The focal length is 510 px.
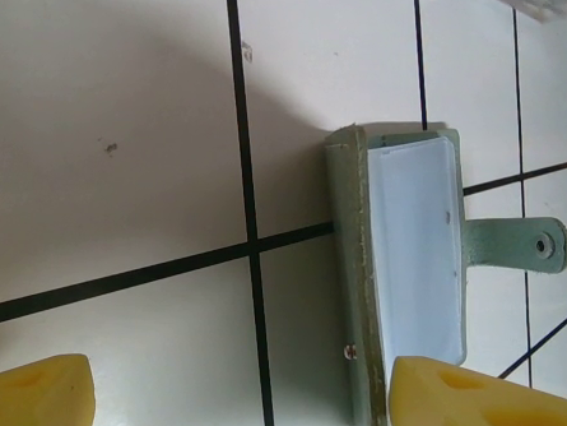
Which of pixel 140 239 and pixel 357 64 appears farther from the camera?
pixel 357 64

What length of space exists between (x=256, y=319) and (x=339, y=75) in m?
0.086

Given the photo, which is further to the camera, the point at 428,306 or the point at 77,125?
the point at 428,306

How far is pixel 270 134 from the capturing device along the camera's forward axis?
15.0 centimetres

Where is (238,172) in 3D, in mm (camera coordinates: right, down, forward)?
(-13, -11, 142)

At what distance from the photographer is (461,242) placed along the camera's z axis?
0.742ft

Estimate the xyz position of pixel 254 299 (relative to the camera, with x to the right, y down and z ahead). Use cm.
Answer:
(-0.9, 2.5, 14.8)

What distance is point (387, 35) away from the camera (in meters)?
0.193

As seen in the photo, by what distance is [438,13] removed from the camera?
0.220 meters

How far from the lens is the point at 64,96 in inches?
4.14

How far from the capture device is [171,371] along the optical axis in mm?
128

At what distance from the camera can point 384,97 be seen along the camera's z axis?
19.2cm

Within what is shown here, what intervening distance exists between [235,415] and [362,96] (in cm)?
11.4

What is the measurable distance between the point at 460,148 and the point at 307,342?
0.123 meters

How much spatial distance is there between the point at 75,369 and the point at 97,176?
0.045 metres

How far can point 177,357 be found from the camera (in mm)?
129

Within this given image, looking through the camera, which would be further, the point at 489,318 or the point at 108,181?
the point at 489,318
